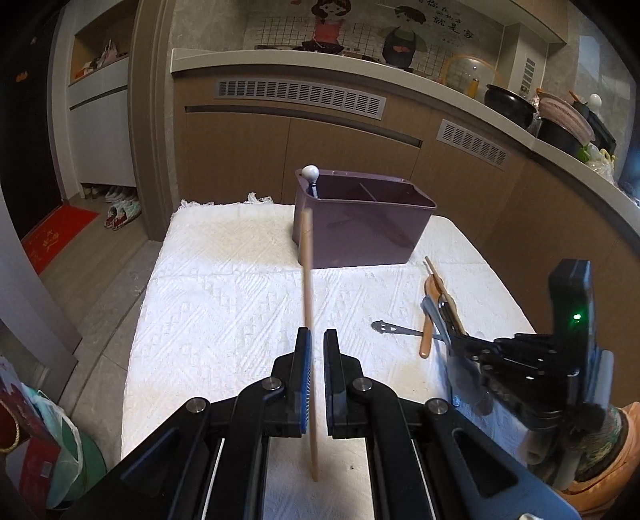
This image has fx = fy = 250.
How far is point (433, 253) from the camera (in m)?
0.410
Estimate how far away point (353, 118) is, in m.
0.675
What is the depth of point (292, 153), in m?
0.789
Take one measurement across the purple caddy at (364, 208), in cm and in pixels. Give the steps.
Actual size ≈ 13.5 cm
Edge pixels: (361, 266), (366, 173)
Size in the image = √((366 - 361)² + (266 - 173)²) = 93 px
